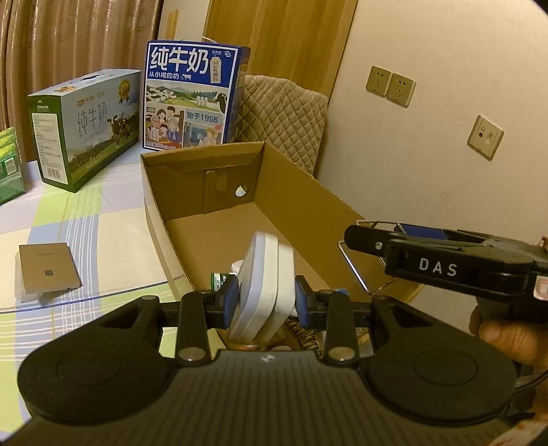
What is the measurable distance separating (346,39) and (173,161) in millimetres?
772

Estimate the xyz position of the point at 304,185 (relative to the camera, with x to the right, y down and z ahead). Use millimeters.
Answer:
(54, -48, 369)

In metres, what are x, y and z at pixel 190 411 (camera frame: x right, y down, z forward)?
(-0.016, 0.040, 0.040)

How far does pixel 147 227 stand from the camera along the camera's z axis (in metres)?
0.391

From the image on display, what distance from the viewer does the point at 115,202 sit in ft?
1.371

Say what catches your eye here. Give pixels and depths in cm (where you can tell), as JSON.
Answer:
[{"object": "white plastic box", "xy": [264, 285], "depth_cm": 12.8}, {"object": "open cardboard box", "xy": [308, 192], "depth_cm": 36.5}, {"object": "green-labelled battery", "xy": [218, 280]}, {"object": "checked tablecloth", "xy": [103, 237], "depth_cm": 35.0}, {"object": "green-white milk carton case", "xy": [86, 127], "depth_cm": 38.5}, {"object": "small brown flat box", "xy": [46, 268]}]

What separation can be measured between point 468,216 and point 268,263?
67.3 centimetres

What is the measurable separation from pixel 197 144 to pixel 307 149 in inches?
16.11

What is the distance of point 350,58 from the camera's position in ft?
2.407

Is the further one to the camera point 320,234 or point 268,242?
point 320,234

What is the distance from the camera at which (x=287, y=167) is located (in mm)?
391

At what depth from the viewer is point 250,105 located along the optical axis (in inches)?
25.90

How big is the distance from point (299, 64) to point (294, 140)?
9.95 inches

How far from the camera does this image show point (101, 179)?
0.461 m

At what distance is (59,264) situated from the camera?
0.268m

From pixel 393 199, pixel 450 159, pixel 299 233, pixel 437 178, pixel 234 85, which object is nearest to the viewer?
pixel 299 233

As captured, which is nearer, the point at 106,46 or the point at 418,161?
the point at 418,161

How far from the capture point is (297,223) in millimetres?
404
